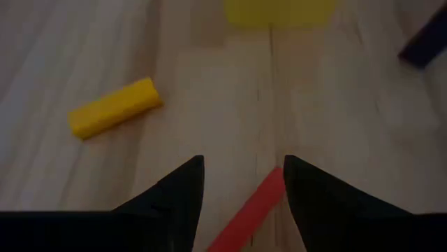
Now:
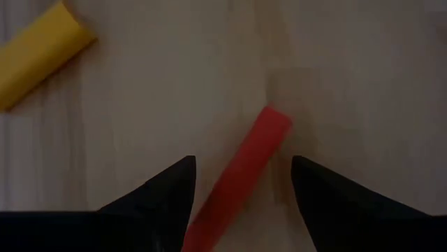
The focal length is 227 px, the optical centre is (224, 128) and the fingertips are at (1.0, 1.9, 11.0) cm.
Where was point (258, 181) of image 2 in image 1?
[261, 224]
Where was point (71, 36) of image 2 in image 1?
[149, 98]
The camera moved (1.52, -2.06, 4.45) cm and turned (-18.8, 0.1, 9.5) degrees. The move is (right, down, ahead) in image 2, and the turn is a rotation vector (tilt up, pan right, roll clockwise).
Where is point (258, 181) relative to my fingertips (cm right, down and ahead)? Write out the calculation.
Match in image 1: (261, 224)
Lens distortion: small
With the camera's turn undone = (261, 224) rotated by (18.8, -0.1, -9.5) degrees = (266, 138)
Disparity in y = 138 - 181 = -43 px
Pixels from centre = 138 - 128 = 10 px
Depth = (focal length * move down - pixels from centre * move ahead) / disparity = (227 * (-2.06) - 10 * 4.45) / (-43) = (-467.62 - 44.5) / (-43) = -512.12 / (-43) = 11.9 cm
Right of the camera = (x - centre x) * depth / focal length = (258 - 224) * 11.9 / 227 = 1.8 cm
Down from the camera = (y - centre y) * depth / focal length = (181 - 128) * 11.9 / 227 = 2.8 cm
From the fingertips = (right, down, depth) - fingertips = (1.8, 2.8, 11.9) - (1.0, 1.9, 11.0) = (0.8, 0.9, 0.9) cm
Would closing now pinch that exact spot? maybe
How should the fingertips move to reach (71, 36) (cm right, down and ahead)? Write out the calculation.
Match in image 1: (149, 98)
Lens distortion: small
With the camera's turn undone = (149, 98) rotated by (18.8, -0.1, -9.5) degrees = (131, 31)
Disparity in x = 131 - 71 = 60 px
Pixels from centre = 131 - 224 = -93 px
Depth = (focal length * move right - pixels from centre * move ahead) / disparity = (227 * 1.52 - (-93) * 4.45) / 60 = (345.04 - (-413.85)) / 60 = 758.89 / 60 = 12.6 cm
Right of the camera = (x - centre x) * depth / focal length = (71 - 224) * 12.6 / 227 = -8.5 cm
Down from the camera = (y - centre y) * depth / focal length = (36 - 128) * 12.6 / 227 = -5.1 cm
From the fingertips = (right, down, depth) - fingertips = (-8.5, -5.1, 12.6) - (1.0, 1.9, 11.0) = (-9.5, -7.0, 1.6) cm
Would closing now pinch that exact spot? no
